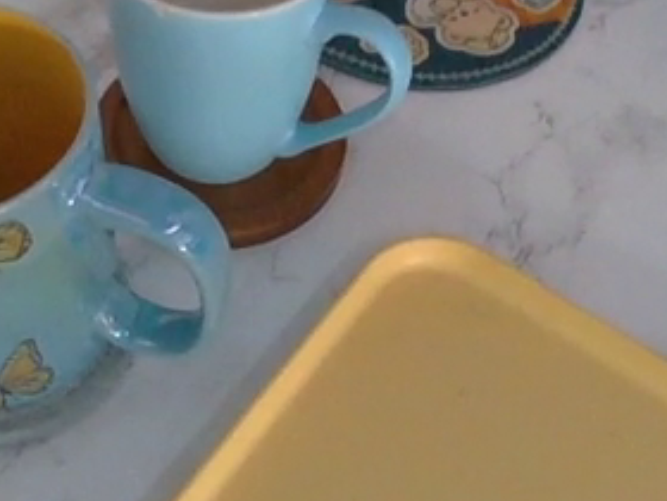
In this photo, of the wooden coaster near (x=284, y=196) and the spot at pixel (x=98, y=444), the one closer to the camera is the spot at pixel (x=98, y=444).
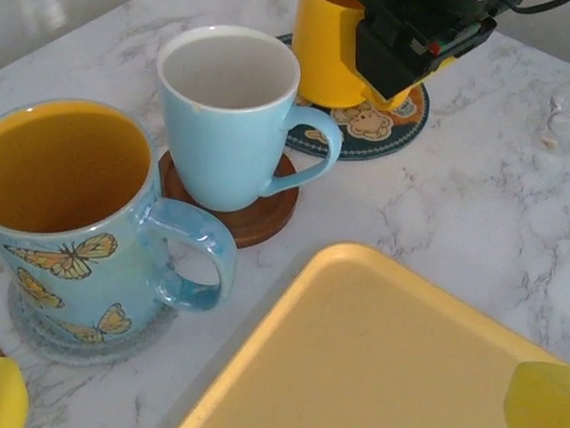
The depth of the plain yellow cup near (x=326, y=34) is 37 centimetres.
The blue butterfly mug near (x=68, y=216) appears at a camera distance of 28 centimetres.
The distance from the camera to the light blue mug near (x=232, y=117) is 26 centimetres.
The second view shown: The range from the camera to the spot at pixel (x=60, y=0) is 46 centimetres.
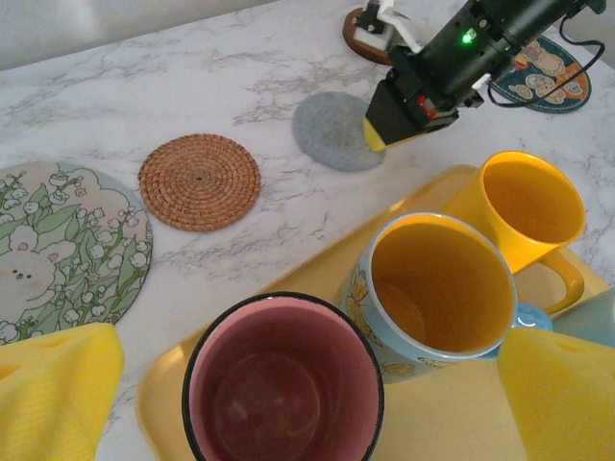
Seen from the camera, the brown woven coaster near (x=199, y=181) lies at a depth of 34 centimetres.
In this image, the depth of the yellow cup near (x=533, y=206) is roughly 30 centimetres.
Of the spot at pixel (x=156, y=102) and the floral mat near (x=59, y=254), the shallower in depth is the floral mat near (x=59, y=254).
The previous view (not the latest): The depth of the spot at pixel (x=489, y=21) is 33 centimetres.
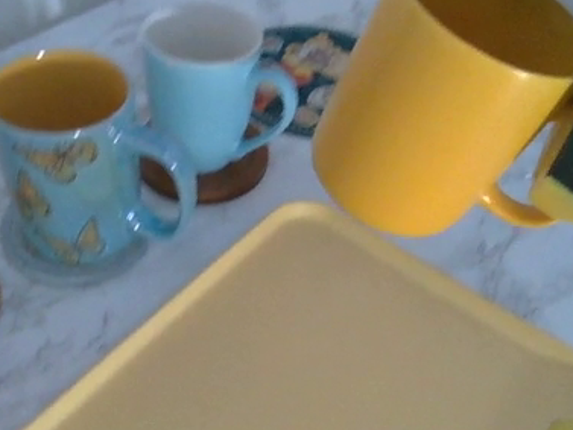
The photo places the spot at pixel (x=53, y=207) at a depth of 34 centimetres.
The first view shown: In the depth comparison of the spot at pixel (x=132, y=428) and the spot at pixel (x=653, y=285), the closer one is the spot at pixel (x=132, y=428).
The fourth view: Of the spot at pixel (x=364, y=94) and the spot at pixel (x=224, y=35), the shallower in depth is the spot at pixel (x=364, y=94).
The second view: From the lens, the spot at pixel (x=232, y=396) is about 27 centimetres away.
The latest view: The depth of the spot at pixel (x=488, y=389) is 37 centimetres.
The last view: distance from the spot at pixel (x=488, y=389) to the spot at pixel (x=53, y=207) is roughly 29 centimetres
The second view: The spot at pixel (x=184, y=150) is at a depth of 29 centimetres.
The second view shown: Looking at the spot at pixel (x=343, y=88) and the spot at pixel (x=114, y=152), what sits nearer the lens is the spot at pixel (x=114, y=152).
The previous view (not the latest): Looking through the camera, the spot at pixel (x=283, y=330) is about 22 centimetres away.
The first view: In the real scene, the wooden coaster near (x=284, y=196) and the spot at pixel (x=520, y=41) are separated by 16 centimetres, point to point.
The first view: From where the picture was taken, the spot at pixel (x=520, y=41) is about 46 centimetres away.
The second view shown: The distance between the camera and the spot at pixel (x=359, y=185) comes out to 39 centimetres.
